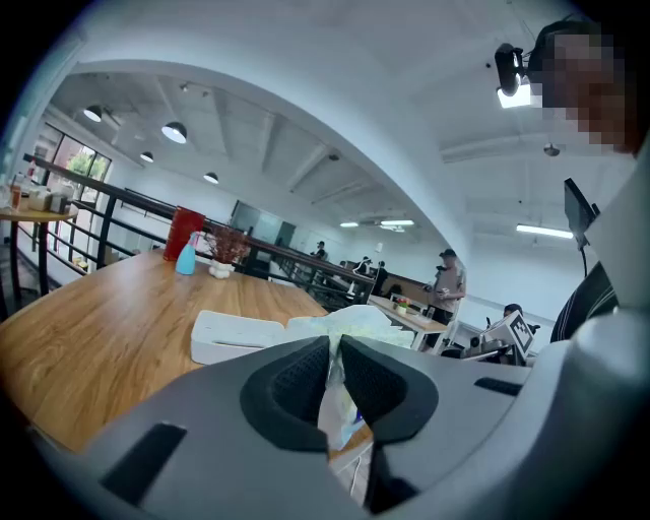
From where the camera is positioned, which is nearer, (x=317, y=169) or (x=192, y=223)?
(x=192, y=223)

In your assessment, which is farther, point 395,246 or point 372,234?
point 372,234

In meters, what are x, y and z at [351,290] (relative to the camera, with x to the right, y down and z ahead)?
(0.247, 0.331, 1.693)

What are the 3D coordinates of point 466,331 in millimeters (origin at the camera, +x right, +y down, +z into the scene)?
(3658, 1881, 3092)

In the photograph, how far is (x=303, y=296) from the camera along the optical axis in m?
0.99

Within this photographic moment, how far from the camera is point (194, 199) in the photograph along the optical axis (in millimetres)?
4180

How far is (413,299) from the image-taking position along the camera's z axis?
4.41 meters

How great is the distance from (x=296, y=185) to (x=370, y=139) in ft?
15.15

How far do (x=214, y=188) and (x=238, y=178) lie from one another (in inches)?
37.50

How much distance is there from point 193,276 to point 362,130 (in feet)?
6.25

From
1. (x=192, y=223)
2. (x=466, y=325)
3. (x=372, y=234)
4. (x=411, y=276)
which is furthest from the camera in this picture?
(x=372, y=234)

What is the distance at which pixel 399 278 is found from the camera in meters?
4.95

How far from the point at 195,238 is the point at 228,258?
0.614 ft

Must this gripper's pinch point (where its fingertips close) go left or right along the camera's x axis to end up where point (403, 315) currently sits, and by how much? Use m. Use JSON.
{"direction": "right", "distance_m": 0.818}

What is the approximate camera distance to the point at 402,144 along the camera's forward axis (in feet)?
5.46

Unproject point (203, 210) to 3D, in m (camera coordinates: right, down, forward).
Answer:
(-4.487, -1.809, 4.429)

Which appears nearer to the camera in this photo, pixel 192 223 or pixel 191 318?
pixel 191 318

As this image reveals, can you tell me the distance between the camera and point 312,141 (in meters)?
3.16

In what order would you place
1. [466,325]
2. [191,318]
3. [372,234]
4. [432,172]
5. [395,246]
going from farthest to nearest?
[372,234], [395,246], [466,325], [432,172], [191,318]

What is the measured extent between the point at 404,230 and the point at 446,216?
7.892 feet

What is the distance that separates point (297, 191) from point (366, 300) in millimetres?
5453

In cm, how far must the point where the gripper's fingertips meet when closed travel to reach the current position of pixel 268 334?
37.5

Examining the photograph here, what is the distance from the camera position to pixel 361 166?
1570 millimetres

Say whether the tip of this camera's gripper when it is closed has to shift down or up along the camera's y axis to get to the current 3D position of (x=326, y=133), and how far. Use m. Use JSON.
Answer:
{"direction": "up", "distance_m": 1.288}

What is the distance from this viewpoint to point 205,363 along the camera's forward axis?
0.744 feet

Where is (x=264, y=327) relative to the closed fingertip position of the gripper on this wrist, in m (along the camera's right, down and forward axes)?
(-0.192, 0.133, 0.285)

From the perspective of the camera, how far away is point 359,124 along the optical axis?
1.30 metres
